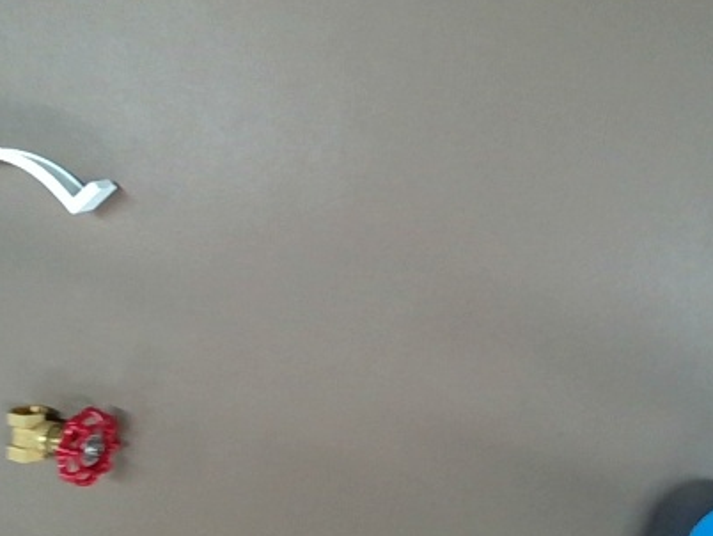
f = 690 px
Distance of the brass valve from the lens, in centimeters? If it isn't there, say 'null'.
42.4 cm
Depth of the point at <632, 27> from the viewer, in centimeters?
42.4 cm
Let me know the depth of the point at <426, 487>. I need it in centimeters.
45.3 cm
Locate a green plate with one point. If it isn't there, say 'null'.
null
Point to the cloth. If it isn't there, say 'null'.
null
